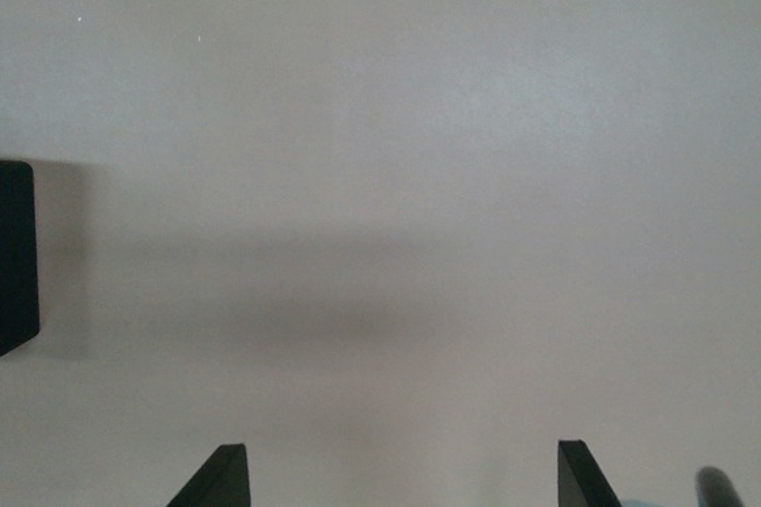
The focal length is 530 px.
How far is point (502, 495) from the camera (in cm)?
71.2
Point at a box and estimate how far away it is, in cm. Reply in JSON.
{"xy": [12, 258], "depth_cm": 60.3}
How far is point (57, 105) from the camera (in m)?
0.613
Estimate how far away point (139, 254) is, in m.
0.649
